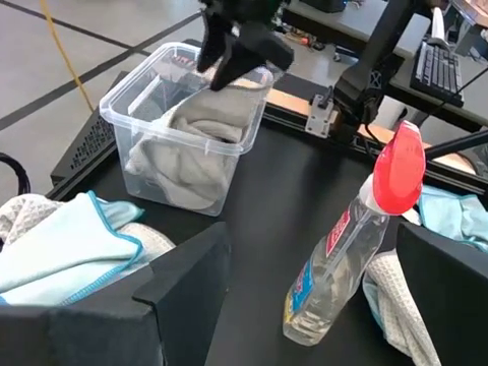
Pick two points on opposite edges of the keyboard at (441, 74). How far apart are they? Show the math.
Real size ≈ 15.0 cm
Edge pixels: (414, 64), (460, 81)
Apparent size = √((460 - 414)² + (81 - 64)²) = 49 px
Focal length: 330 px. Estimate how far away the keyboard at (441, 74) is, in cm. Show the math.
Distance = focal length · real size / apparent size = 330 · 15.0 / 49 = 101.0 cm
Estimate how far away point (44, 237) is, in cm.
33.9
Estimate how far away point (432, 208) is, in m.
0.620
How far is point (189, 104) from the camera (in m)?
0.432
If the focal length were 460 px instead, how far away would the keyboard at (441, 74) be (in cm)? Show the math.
Distance = focal length · real size / apparent size = 460 · 15.0 / 49 = 140.8 cm
